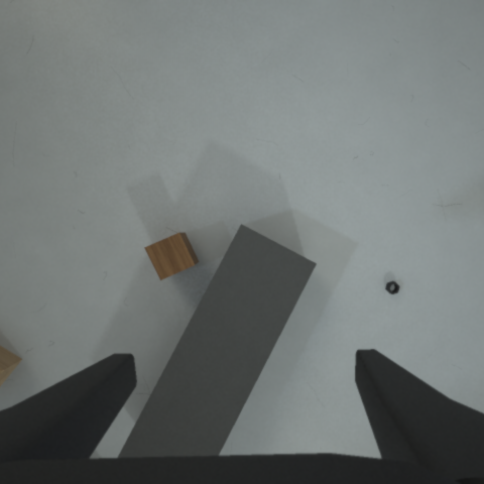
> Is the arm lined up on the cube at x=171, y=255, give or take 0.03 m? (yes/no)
no
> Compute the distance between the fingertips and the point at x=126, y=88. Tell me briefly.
Around 0.224 m, I'd say.
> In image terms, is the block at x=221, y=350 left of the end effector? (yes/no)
yes
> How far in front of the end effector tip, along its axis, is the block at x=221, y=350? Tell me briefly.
Around 0.106 m forward.
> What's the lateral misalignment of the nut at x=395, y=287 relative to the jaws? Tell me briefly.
For the nut at x=395, y=287: 0.107 m right.
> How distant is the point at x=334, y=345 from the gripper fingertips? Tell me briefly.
0.179 m, roughly.
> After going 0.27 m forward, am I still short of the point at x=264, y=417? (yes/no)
no
